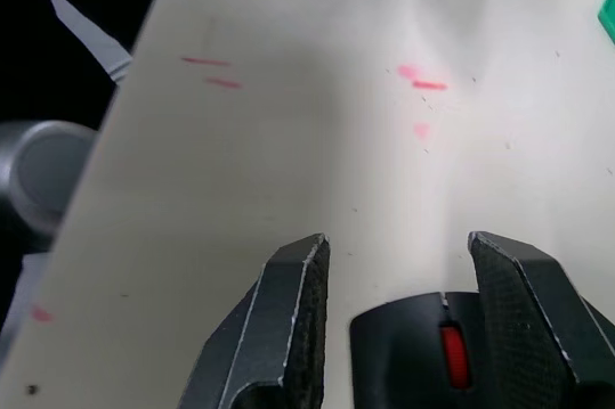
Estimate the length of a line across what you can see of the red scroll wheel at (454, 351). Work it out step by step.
Real size ~ 1.7 cm
Endpoints: (450, 325), (461, 389)
Apparent size = sqrt((461 - 450)**2 + (389 - 325)**2) = 65 px
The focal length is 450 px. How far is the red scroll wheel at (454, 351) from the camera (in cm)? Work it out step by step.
Distance = focal length * real size / apparent size = 450 * 1.7 / 65 = 11.8 cm
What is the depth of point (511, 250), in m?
0.082
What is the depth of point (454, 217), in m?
0.170
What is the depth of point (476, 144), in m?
0.183
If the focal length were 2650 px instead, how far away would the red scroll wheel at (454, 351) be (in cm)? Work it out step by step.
Distance = focal length * real size / apparent size = 2650 * 1.7 / 65 = 69.3 cm
